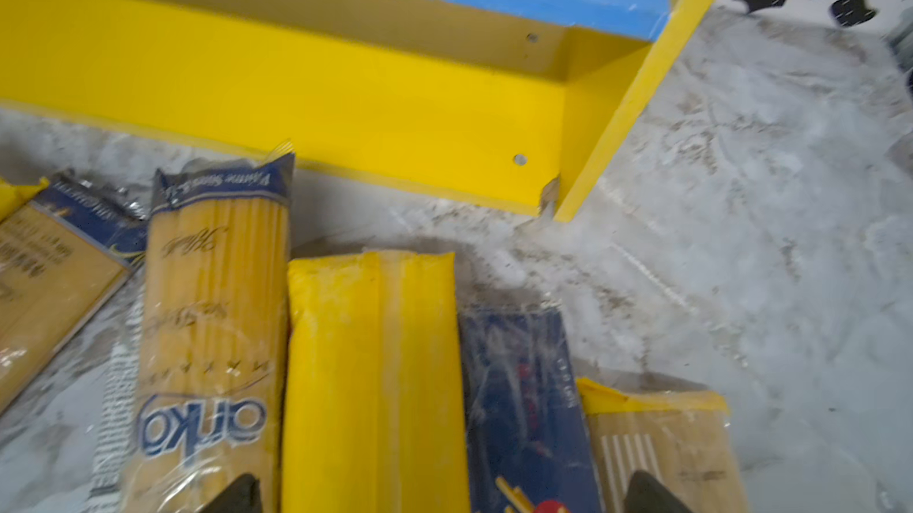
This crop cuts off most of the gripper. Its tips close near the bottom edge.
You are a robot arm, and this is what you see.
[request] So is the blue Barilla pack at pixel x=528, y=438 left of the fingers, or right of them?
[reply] Right
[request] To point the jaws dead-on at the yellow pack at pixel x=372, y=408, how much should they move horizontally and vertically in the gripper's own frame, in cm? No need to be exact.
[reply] 3 cm left, 4 cm down
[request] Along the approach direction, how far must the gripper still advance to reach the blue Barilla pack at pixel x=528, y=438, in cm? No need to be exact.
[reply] 7 cm
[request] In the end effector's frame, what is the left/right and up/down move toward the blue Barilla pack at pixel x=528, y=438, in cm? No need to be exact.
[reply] 4 cm right, 6 cm down
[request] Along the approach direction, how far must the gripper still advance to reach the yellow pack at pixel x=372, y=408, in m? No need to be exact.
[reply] 0.06 m
